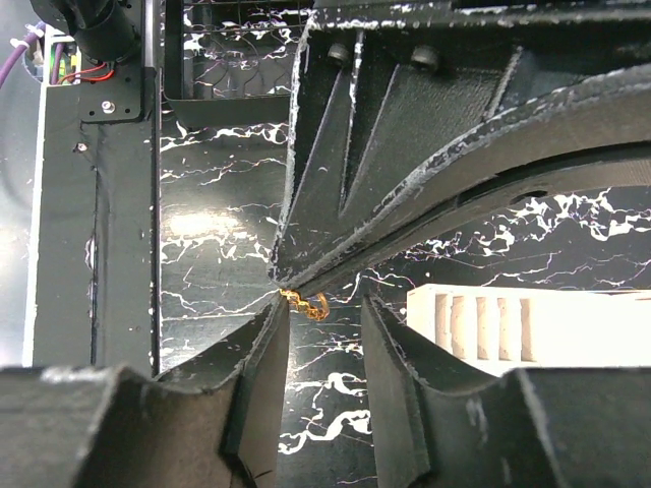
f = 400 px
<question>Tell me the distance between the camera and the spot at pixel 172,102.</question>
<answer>15.8 inches</answer>
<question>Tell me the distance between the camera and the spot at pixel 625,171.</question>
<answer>3.4 inches</answer>
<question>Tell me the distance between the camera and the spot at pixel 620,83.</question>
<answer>2.4 inches</answer>
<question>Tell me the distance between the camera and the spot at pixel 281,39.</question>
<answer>19.3 inches</answer>
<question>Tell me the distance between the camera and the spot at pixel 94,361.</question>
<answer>15.8 inches</answer>
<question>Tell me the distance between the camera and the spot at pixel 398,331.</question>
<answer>4.0 inches</answer>
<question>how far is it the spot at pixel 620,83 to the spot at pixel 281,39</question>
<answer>19.7 inches</answer>
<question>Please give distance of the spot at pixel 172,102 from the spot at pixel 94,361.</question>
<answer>10.8 inches</answer>
